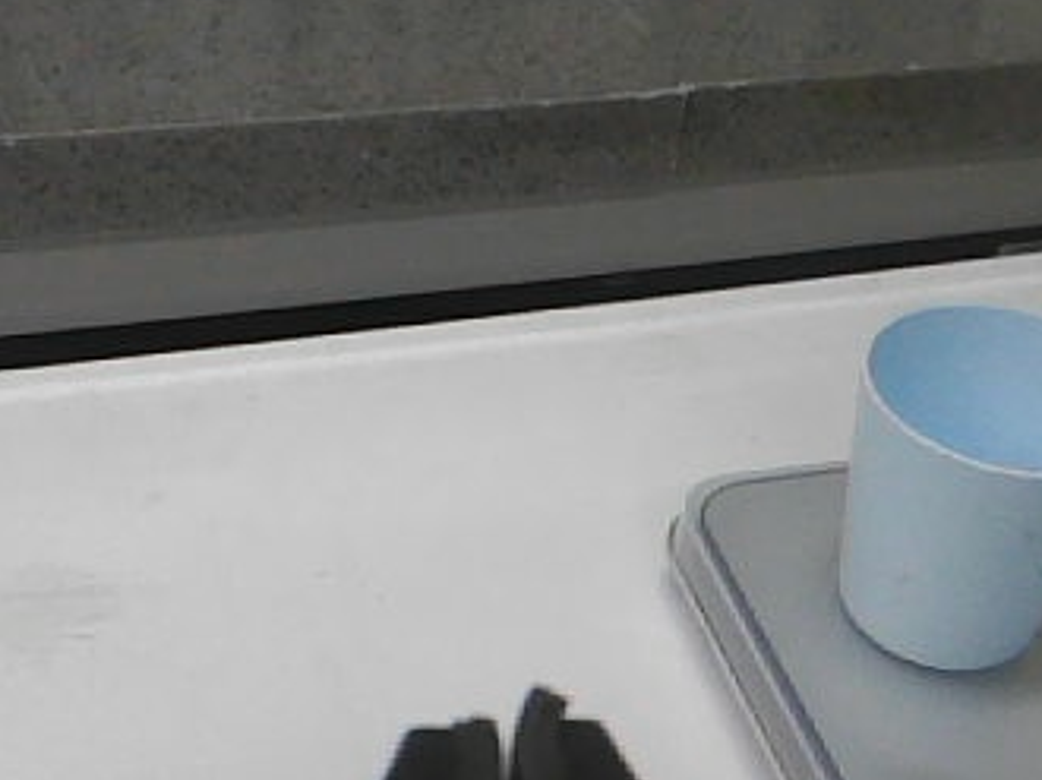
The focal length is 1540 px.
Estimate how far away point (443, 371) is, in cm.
59.8
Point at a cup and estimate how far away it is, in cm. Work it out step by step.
Position in the image: (999, 418)
Endpoints: (935, 668), (1031, 315)
Size in pixels = sqrt((1031 - 935)^2 + (668 - 315)^2) = 366 px
Actual size ≈ 10.1 cm
Depth = focal length * actual size / size in pixels = 1540 * 10.1 / 366 = 42.5 cm
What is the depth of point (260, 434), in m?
0.562
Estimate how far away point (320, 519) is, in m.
0.527
